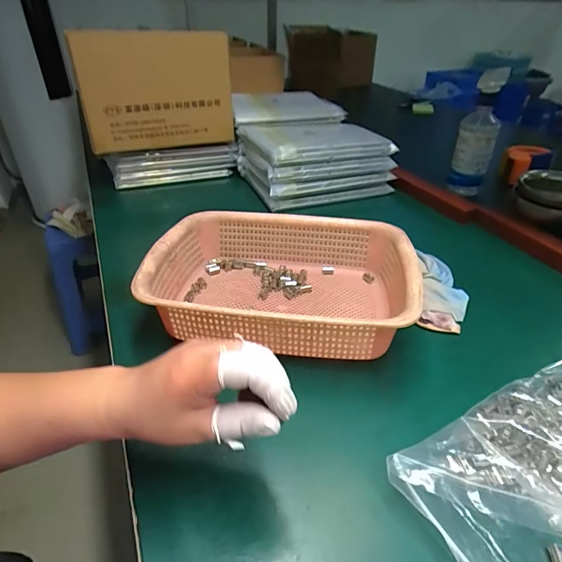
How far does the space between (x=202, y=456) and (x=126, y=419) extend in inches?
3.40

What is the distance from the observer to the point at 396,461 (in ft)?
0.961

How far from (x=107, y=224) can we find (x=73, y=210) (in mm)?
593

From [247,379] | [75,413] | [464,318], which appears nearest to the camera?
[247,379]

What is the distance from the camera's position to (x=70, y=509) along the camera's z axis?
30.87 inches

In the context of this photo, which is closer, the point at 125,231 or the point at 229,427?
the point at 229,427

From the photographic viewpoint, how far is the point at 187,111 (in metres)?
0.750

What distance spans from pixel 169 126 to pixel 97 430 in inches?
24.80

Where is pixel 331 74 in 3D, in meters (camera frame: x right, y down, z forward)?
(0.164, -0.672, 1.296)

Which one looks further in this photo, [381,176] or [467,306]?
[381,176]

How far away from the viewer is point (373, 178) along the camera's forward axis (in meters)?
0.766

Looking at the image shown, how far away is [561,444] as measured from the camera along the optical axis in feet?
1.058

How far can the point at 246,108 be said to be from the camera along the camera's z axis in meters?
0.847

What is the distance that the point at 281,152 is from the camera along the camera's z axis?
2.260 ft

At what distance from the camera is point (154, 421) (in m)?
0.249

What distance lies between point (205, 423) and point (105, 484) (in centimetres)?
71.2

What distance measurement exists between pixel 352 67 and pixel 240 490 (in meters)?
1.396

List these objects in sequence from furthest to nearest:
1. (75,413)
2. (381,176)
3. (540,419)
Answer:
1. (381,176)
2. (540,419)
3. (75,413)

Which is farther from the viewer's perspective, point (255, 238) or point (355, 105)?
point (355, 105)

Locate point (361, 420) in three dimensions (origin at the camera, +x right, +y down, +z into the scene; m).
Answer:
(0.073, 0.126, 0.359)

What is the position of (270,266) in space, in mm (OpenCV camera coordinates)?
(-14, -20, 551)

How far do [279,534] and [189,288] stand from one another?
0.304m

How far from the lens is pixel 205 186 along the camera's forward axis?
2.871ft
